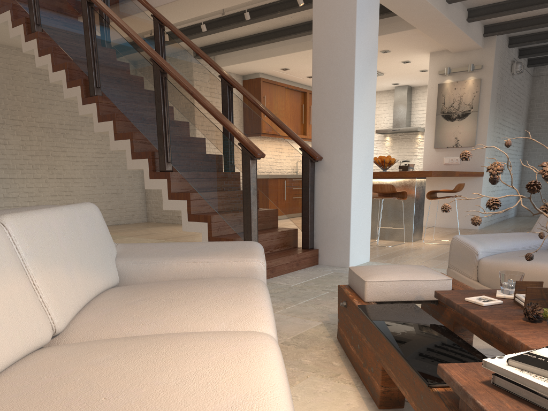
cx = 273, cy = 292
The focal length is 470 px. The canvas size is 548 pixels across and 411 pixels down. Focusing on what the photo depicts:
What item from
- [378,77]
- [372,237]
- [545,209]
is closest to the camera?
[545,209]

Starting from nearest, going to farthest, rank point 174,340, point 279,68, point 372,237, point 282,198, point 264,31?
point 174,340, point 282,198, point 372,237, point 264,31, point 279,68

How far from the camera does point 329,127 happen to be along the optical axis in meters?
4.35

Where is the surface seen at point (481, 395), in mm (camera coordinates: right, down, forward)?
(453, 224, 1017)

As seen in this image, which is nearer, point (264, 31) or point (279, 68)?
point (264, 31)

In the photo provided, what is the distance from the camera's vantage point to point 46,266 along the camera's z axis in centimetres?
148

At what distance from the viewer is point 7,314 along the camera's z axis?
1.19 meters

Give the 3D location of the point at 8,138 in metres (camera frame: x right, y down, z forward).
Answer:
(-4.16, -2.42, 7.32)

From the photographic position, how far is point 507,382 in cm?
103

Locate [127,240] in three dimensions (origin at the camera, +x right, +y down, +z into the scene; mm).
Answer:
(-2121, -750, 6736)

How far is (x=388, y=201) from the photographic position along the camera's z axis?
20.7 ft

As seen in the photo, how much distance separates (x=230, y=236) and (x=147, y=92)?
156 cm

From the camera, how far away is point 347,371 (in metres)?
2.10

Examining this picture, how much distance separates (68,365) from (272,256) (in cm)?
323

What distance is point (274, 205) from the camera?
952 cm

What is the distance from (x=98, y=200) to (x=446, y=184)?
20.4 feet

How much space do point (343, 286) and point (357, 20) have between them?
2.81 m

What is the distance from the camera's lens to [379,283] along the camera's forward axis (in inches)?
82.3

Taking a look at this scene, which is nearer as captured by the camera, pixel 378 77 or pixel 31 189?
pixel 31 189

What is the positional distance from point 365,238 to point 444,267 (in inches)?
31.9

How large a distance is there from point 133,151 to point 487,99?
5623mm

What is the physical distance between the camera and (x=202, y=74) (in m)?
5.05

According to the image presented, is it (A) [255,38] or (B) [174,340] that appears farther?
(A) [255,38]
